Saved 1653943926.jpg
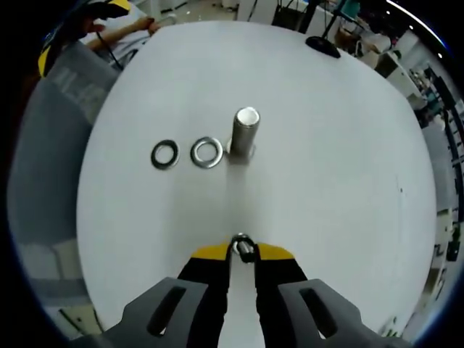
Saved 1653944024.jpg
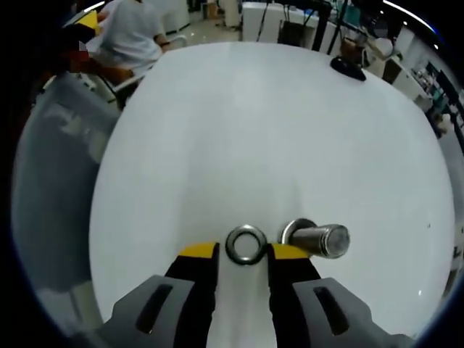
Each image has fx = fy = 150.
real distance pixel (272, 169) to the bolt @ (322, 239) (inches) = 3.6
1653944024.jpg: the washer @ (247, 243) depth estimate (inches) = 4.7
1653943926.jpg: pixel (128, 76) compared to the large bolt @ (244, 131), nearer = large bolt @ (244, 131)
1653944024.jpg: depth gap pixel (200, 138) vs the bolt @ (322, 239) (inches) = 3.9
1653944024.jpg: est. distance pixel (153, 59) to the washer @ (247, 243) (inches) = 37.3
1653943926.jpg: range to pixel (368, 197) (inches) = 6.6
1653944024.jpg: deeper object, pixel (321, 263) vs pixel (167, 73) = pixel (167, 73)
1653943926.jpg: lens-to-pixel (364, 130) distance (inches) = 7.8
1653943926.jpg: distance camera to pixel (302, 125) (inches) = 7.2
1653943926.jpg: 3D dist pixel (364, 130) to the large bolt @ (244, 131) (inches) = 9.8
